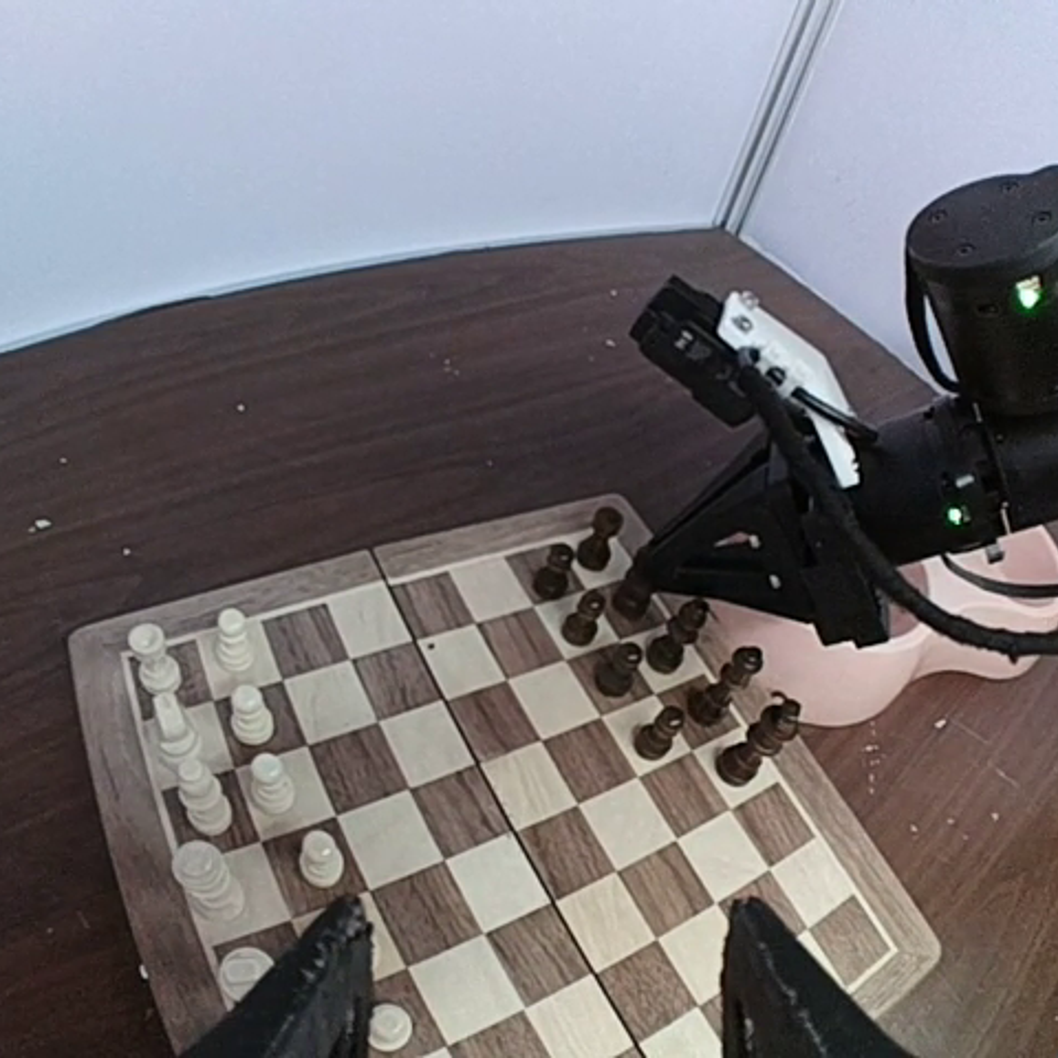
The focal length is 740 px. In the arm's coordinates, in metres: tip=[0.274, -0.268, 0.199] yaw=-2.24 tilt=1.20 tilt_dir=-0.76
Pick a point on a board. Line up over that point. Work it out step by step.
Board: at (545, 876)
Where the gripper would land: (436, 1043)
Error right in the picture ≈ 0.037 m
Error up in the picture ≈ 0.065 m
Picture right, in the arm's axes = (cos(yaw), sin(yaw)) = (cos(-2.24), sin(-2.24)) = (-0.620, -0.784)
Picture up, in the arm's axes = (-sin(yaw), cos(yaw)) = (0.784, -0.620)
Move = error right · picture right + error up · picture up = 0.037 · (-0.620, -0.784) + 0.065 · (0.784, -0.620) = (0.028, -0.069) m
New position = tip + move = (0.274, -0.268) + (0.028, -0.069) = (0.302, -0.337) m
Length of the move = √(0.028² + (-0.069)²) = 0.074 m
Lined up before moving (within 0.02 m)? 0.074 ≥ 0.02, so no
